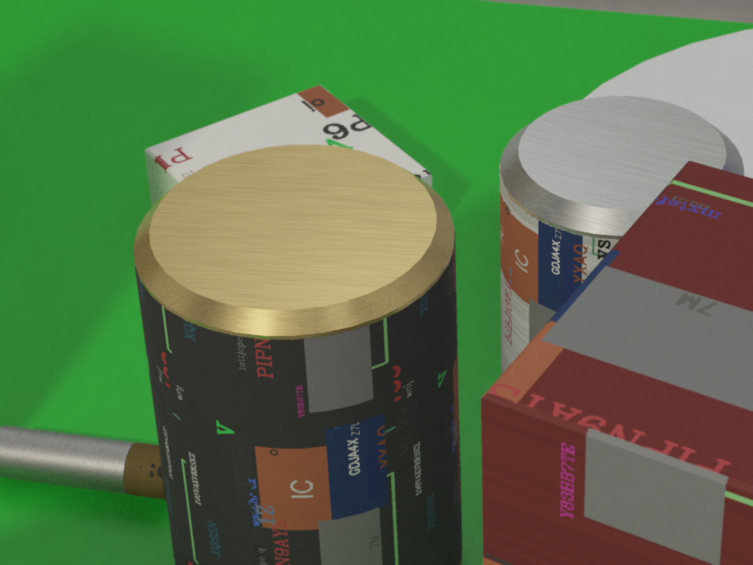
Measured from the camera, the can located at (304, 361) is 0.464m away.
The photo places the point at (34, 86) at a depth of 0.754m.
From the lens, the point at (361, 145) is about 0.668m away.
